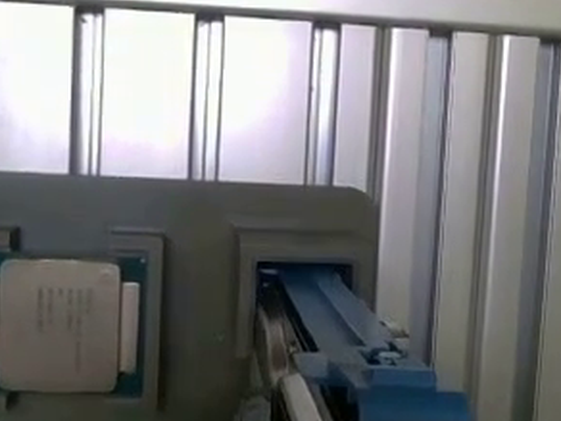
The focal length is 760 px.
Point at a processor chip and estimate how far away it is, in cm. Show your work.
Position in the image: (58, 306)
Edges: (57, 258), (57, 391)
Size in the image = 391 - 258 = 133 px
True size ~ 4.2 cm
Distance from the camera = focal length * true size / size in the image = 760 * 4.2 / 133 = 24.0 cm
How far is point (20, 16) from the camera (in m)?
0.25
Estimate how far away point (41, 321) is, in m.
0.24
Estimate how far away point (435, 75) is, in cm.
26.5
